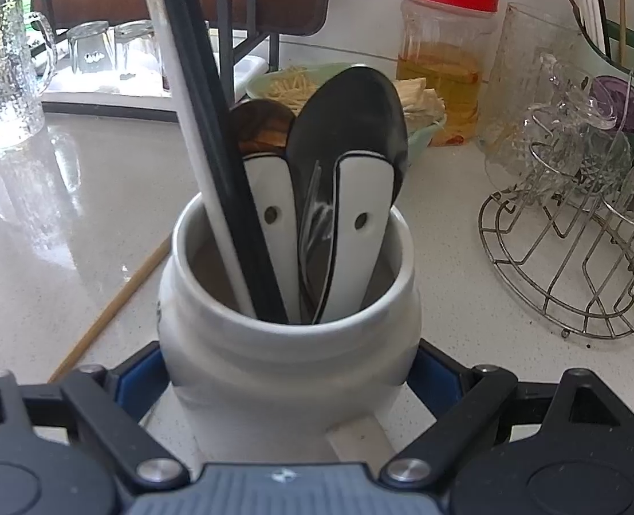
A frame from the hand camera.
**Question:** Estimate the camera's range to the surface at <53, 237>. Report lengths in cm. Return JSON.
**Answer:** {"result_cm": 27.6}

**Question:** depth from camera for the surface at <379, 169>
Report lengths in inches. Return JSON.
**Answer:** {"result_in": 4.1}

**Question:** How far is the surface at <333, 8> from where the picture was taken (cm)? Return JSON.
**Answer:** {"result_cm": 42.8}

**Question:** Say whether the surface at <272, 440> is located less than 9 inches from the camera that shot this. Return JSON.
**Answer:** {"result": true}

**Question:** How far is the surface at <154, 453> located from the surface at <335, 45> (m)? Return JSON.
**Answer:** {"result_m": 0.495}

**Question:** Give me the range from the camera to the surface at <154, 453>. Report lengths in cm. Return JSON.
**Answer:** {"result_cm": 5.9}

